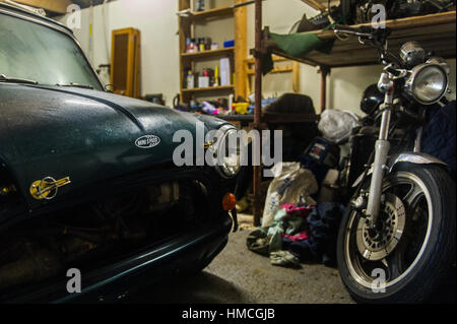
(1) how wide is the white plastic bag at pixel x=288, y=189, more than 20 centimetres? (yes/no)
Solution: yes
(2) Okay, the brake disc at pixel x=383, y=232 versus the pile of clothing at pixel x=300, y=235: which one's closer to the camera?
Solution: brake disc
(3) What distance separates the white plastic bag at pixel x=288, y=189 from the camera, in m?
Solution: 2.969
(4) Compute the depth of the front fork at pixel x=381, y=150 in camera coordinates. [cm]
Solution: 203.0
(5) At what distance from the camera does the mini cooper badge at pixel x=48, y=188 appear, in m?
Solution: 1.390
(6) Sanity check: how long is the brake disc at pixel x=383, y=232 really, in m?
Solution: 0.303
